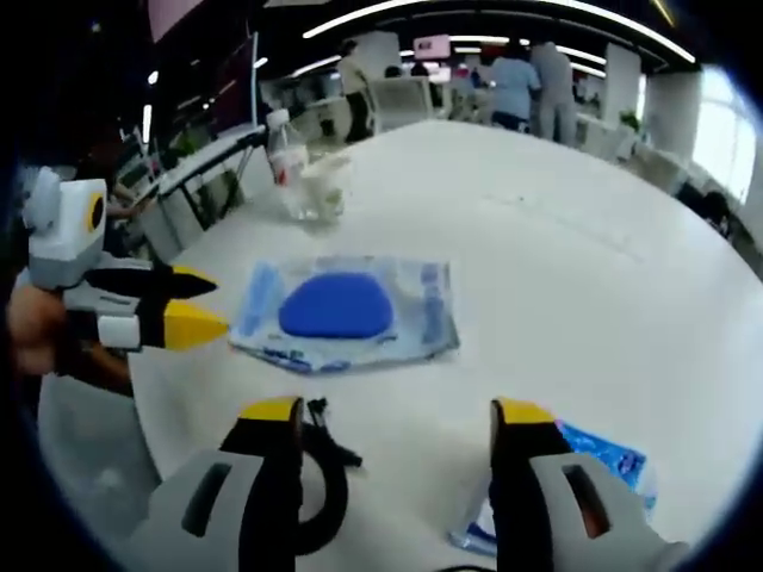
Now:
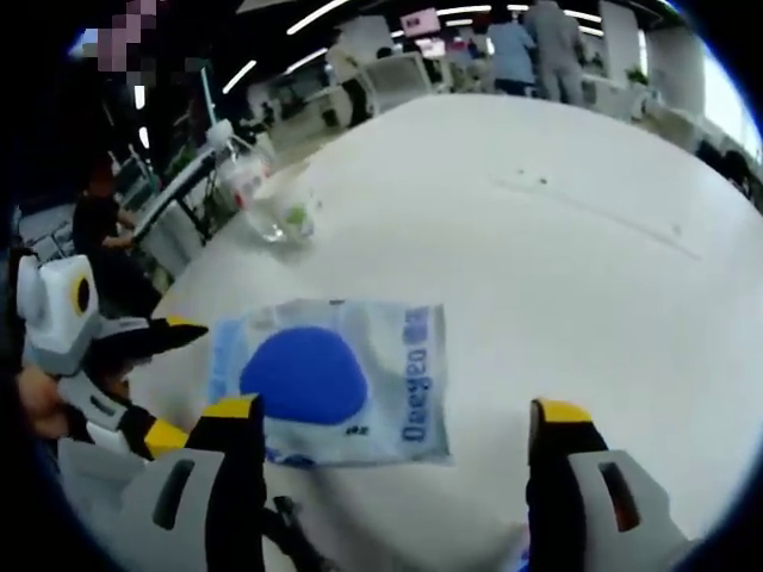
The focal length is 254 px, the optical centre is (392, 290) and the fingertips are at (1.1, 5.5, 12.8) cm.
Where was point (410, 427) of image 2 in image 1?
[429, 334]
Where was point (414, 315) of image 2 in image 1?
[428, 266]
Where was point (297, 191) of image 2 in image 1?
[336, 178]
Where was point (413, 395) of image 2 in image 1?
[429, 314]
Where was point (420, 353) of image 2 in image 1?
[433, 289]
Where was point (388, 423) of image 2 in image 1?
[410, 334]
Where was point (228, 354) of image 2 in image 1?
[263, 295]
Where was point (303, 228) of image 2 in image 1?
[336, 208]
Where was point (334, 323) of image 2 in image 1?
[365, 270]
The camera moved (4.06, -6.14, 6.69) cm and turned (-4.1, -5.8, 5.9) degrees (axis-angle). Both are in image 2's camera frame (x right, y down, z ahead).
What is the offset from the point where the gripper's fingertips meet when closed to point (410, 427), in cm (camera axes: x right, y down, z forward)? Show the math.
In image 1: (429, 334)
Lens distortion: too large to triangulate
Depth by eye ≈ 12.9 cm
Right of the camera ≈ 1.0 cm
Down from the camera ≈ 7.8 cm
From the fingertips = (right, down, depth) - fingertips = (1.0, 7.8, 12.9) - (1.1, 5.5, 12.8) = (-0.1, 2.3, 0.1) cm
Would closing now pinch that exact spot? no
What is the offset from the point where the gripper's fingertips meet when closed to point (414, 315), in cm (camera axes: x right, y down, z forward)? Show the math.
In image 1: (428, 266)
Lens distortion: small
Without the rotation = (428, 266) rotated by (4.1, 5.8, -5.9) degrees = (451, 242)
Shift in y = 242 - 315 = -73 px
Pixels from centre = 242 - 290 = -48 px
Depth = (focal length · move down - pixels from centre · move ahead) / shift = (254 · (-6.14) - (-48) · 6.69) / (-73) = (-1559.56 - (-321.12)) / (-73) = -1238.44 / (-73) = 17.0 cm
Right of the camera = (x - centre x) · depth / focal length = (414 - 392) · 17.0 / 254 = 1.5 cm
Down from the camera = (y - centre y) · depth / focal length = (315 - 290) · 17.0 / 254 = 1.7 cm
From the fingertips = (right, down, depth) - fingertips = (1.5, 1.7, 17.0) - (1.1, 5.5, 12.8) = (0.4, -3.8, 4.2) cm
Would closing now pinch that exact spot? no
